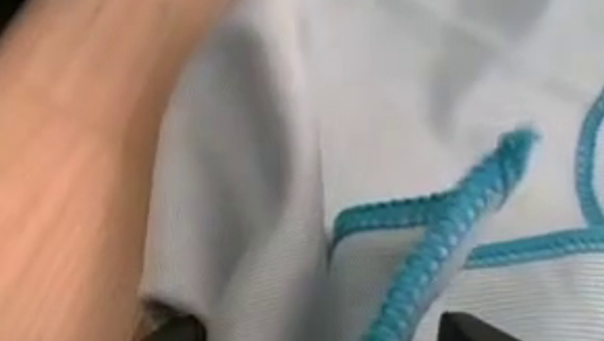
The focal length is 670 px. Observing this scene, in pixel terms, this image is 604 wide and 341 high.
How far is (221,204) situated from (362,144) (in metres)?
0.043

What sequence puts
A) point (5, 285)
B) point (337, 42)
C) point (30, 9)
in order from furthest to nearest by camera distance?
1. point (337, 42)
2. point (30, 9)
3. point (5, 285)

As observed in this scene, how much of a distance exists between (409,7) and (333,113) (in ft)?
0.116

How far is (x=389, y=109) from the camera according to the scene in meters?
0.156

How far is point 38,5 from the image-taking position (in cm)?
12.8

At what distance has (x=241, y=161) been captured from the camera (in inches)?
4.67

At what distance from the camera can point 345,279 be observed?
0.394ft

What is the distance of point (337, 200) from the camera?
0.140 meters

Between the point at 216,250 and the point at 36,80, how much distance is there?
0.046m

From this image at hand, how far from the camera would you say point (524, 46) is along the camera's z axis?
17.5 centimetres

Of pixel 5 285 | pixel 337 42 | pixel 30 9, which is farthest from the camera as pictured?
pixel 337 42

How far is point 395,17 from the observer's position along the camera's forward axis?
0.160 metres

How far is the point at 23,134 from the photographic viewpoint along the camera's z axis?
0.383 feet

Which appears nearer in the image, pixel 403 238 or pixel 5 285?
pixel 5 285

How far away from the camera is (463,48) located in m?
0.168

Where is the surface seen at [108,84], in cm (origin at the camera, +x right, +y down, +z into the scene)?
(-3.8, -1.7, 13.2)

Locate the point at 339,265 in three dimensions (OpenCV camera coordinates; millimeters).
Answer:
(7, 17, 122)

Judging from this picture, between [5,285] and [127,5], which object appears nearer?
[5,285]

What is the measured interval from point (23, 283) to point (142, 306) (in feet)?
0.070

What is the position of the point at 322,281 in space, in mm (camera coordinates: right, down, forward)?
(3, 19, 115)

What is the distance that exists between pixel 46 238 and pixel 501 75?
117mm

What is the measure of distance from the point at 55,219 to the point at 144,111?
31mm
